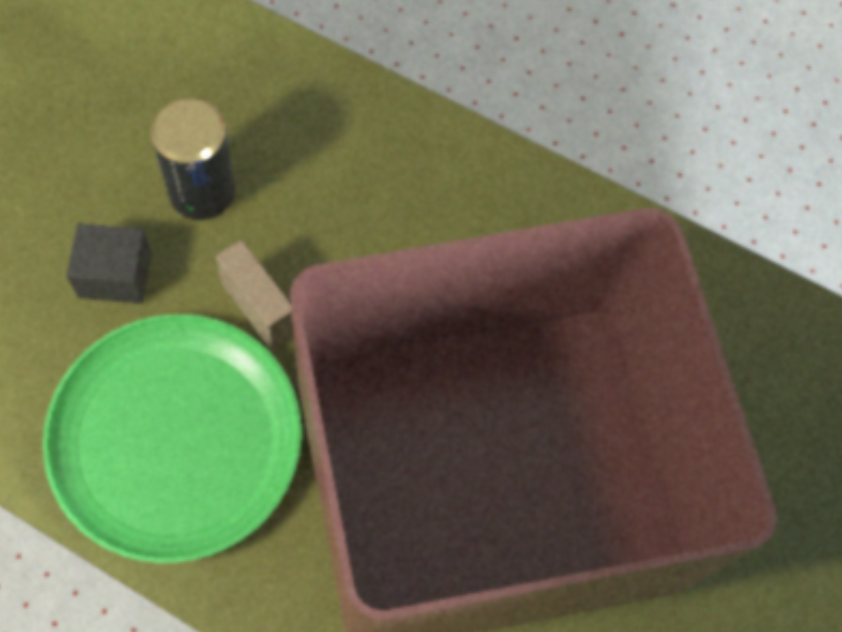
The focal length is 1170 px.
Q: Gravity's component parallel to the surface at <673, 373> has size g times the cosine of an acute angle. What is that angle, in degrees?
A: 0
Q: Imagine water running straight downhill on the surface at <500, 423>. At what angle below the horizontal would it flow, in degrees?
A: 0
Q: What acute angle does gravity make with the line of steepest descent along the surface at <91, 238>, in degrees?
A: 90
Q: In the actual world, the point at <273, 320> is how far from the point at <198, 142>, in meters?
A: 0.17
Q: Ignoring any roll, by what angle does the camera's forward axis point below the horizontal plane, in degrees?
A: 67
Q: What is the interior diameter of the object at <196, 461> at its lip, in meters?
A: 0.22
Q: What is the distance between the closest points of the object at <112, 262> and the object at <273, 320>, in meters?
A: 0.07
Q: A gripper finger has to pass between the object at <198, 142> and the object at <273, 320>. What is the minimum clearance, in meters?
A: 0.06
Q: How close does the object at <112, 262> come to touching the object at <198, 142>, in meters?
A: 0.05
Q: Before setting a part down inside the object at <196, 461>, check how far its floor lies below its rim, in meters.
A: 0.02
